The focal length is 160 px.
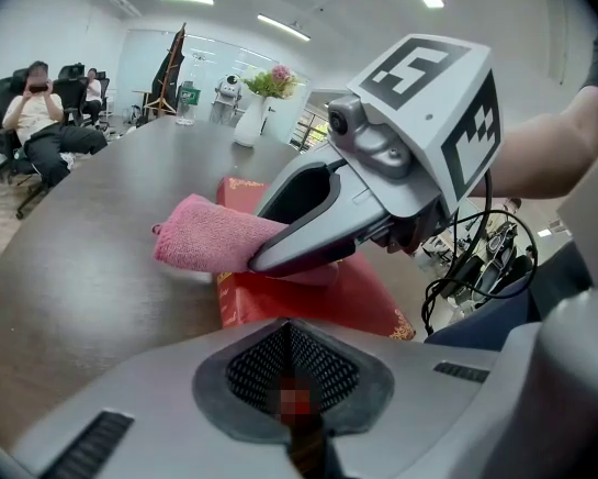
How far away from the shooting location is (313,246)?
0.368 ft

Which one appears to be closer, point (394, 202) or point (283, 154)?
point (394, 202)

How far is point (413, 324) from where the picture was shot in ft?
0.767

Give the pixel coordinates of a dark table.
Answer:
[75, 252]

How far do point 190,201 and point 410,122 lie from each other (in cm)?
15.7

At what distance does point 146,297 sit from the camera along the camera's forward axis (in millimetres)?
108

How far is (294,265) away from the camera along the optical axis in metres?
0.121

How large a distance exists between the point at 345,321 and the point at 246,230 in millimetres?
110

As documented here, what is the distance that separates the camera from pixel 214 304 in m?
0.136

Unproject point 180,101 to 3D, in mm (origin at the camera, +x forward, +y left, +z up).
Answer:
(476, 496, 587)

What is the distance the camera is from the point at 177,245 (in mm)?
100

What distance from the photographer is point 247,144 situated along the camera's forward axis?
58.3cm

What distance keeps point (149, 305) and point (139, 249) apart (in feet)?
0.224

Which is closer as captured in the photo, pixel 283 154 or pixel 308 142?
pixel 283 154

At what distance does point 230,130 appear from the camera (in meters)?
0.764

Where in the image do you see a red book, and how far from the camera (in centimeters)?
(323, 297), 14.2 centimeters

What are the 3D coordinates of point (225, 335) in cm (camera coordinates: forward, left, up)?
(6.3, 3.2, -4.2)

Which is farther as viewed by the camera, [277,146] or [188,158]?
[277,146]

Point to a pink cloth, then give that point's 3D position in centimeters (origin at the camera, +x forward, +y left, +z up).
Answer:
(200, 238), at (10.7, 7.0, 0.0)

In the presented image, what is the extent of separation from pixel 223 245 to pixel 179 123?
0.822m
